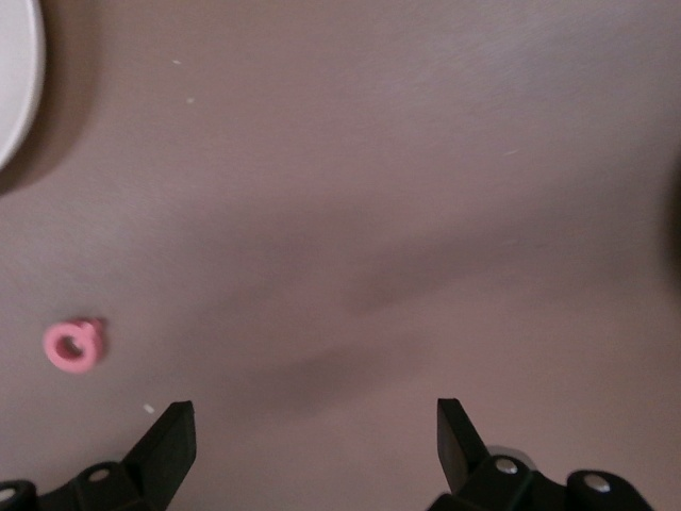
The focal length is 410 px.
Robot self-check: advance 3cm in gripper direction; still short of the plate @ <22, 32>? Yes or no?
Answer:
yes
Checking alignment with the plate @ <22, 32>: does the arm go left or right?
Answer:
The plate @ <22, 32>? left.
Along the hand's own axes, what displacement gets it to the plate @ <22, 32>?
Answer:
The gripper should go 14.9cm left, 16.7cm up and 6.3cm forward.
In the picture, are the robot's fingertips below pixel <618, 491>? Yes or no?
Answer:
No.
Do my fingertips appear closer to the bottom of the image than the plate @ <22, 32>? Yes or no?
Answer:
Yes.
